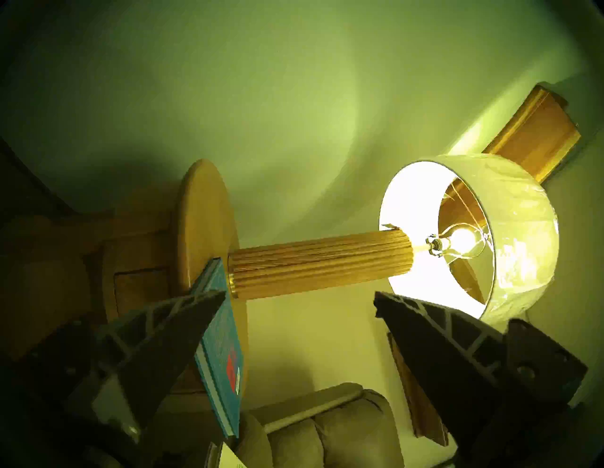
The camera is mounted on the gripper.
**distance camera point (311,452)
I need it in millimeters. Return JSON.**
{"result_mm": 574}

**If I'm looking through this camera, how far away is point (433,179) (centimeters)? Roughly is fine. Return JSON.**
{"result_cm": 66}

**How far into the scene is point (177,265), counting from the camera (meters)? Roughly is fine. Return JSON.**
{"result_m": 0.26}

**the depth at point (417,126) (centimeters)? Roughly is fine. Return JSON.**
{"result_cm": 66}

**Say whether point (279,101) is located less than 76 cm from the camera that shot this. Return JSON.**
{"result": true}

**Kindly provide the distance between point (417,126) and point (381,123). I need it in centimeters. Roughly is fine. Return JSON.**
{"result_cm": 13}

